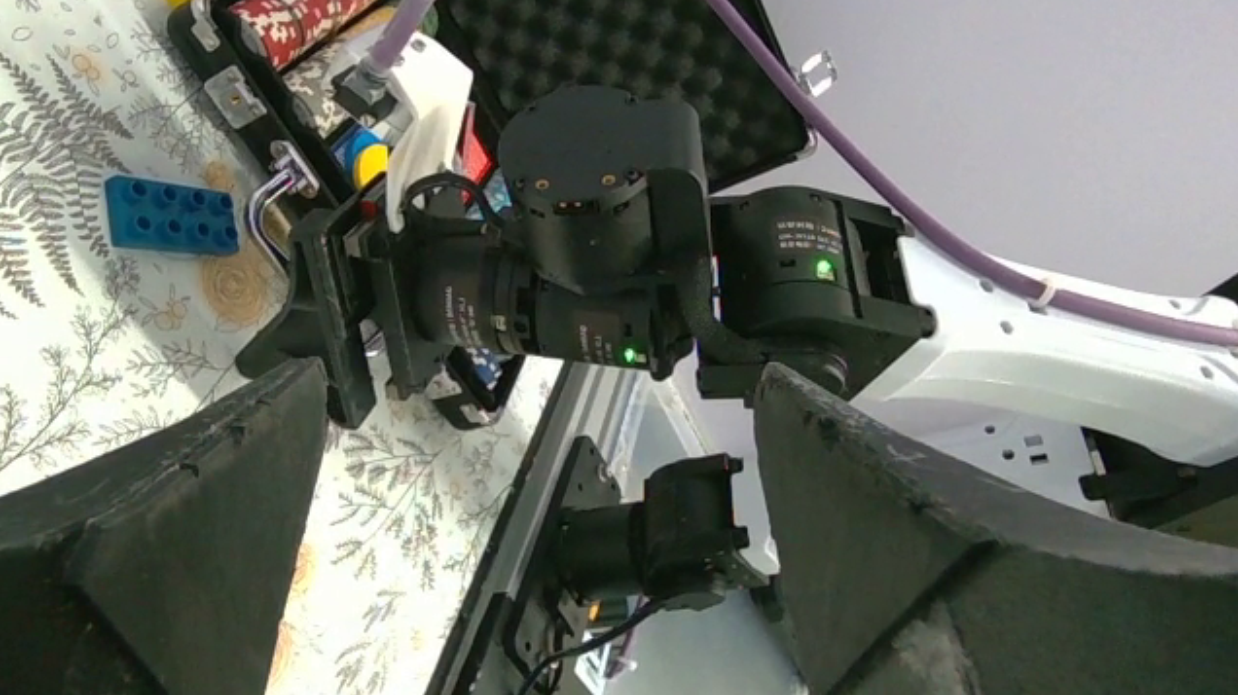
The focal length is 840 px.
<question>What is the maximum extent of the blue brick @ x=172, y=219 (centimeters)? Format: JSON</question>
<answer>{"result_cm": 6.2}</answer>
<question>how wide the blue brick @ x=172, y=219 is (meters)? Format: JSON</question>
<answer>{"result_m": 0.033}</answer>
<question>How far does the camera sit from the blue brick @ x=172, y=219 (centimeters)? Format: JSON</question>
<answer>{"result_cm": 38.8}</answer>
